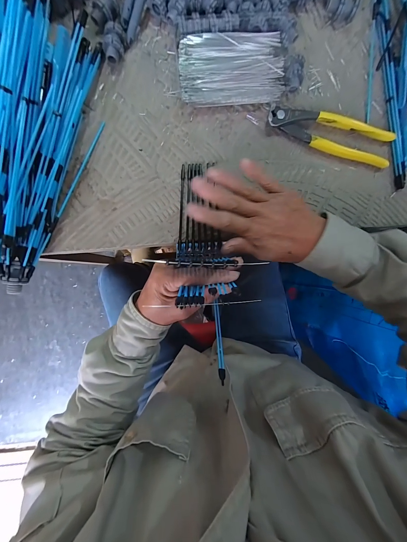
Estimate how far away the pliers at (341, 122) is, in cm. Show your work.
Opposite edges: (270, 106), (393, 141)
Physical size across the line of sight ~ 16.4 cm
Size in the image = sqrt((393 - 270)**2 + (141 - 106)**2) = 128 px
Focal length ~ 220 px
Depth = focal length * physical size / size in the image = 220 * 16.4 / 128 = 28.2 cm
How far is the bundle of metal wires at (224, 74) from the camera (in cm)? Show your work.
Opposite edges: (178, 69), (283, 69)
Physical size across the line of sight ~ 13.3 cm
Size in the image = 283 - 178 = 105 px
Depth = focal length * physical size / size in the image = 220 * 13.3 / 105 = 27.9 cm
